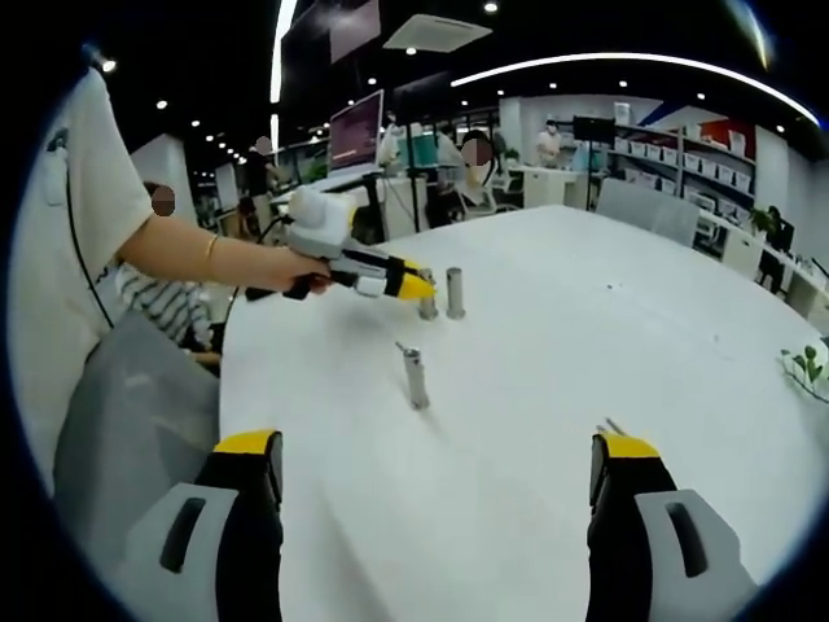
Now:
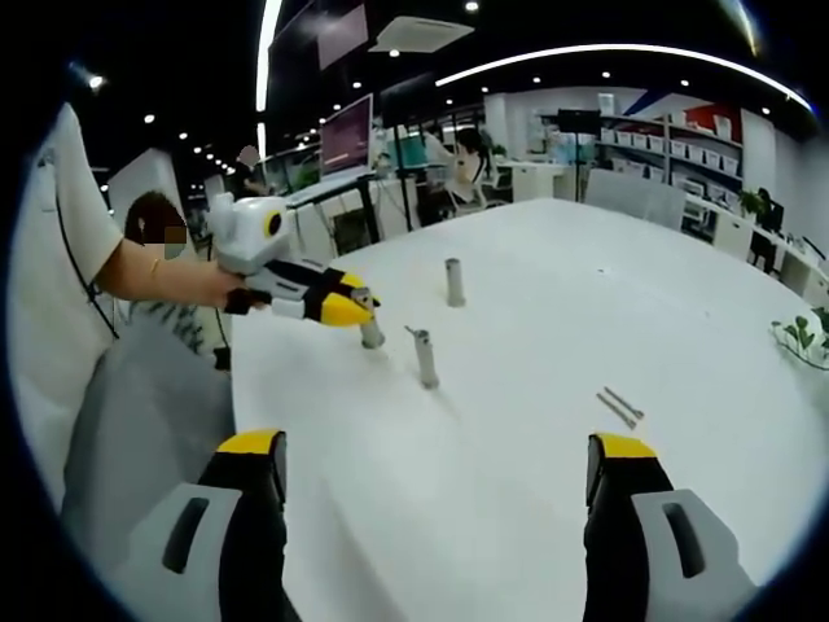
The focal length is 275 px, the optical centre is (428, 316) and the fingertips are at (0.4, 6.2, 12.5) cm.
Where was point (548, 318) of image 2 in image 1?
[552, 335]
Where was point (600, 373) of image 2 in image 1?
[601, 400]
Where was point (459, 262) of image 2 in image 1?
[461, 272]
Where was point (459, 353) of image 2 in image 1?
[454, 371]
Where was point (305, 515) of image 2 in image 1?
[300, 517]
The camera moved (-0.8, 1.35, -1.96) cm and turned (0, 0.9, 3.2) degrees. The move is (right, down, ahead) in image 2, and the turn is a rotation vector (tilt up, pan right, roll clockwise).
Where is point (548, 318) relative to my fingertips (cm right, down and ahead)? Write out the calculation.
In image 1: (552, 335)
Lens distortion: too large to triangulate
Estimated depth ≈ 33.2 cm
Right of the camera ≈ 15.5 cm
Down from the camera ≈ 0.2 cm
Offset = (right, down, depth) - fingertips = (15.5, 0.2, 33.2) - (0.4, 6.2, 12.5) = (15.1, -6.0, 20.7) cm
Would closing now pinch that exact spot? no
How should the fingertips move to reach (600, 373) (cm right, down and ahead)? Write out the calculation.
In image 1: (601, 400)
Lens distortion: too large to triangulate
Estimated depth ≈ 24.0 cm
Right of the camera ≈ 17.8 cm
Down from the camera ≈ 6.0 cm
Offset = (right, down, depth) - fingertips = (17.8, 6.0, 24.0) - (0.4, 6.2, 12.5) = (17.4, -0.2, 11.5) cm
Would closing now pinch that exact spot? no
